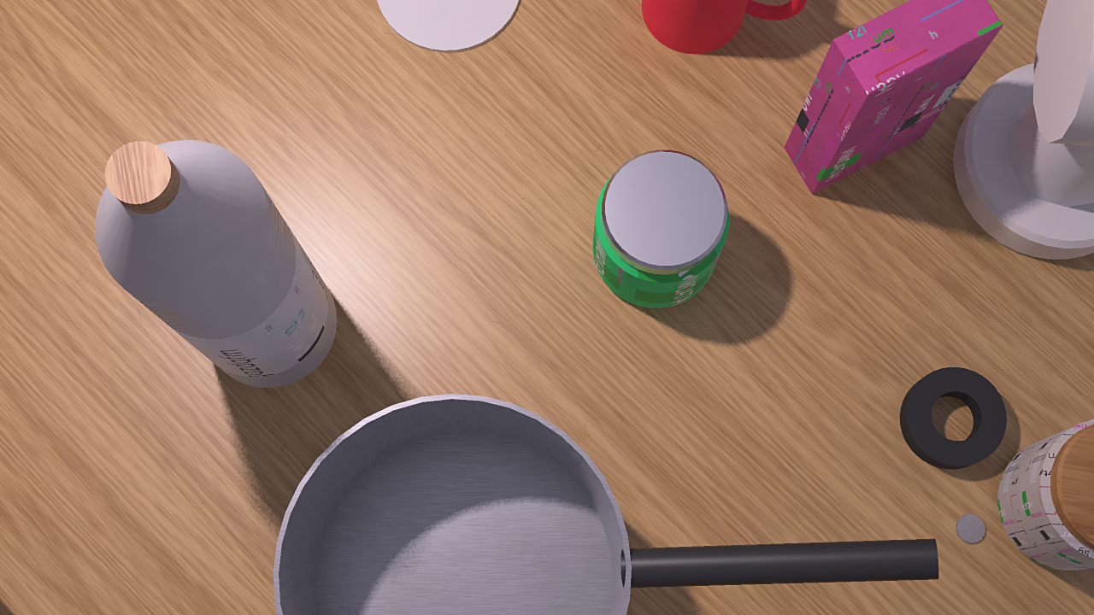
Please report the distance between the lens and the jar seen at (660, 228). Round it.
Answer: 0.87m
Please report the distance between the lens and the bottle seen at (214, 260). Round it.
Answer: 0.70m
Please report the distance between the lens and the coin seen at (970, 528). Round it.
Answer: 0.92m
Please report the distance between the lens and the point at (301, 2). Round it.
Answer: 1.01m
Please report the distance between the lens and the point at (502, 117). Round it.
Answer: 0.99m
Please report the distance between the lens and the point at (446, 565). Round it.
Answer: 0.91m
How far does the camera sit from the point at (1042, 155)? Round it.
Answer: 0.89m
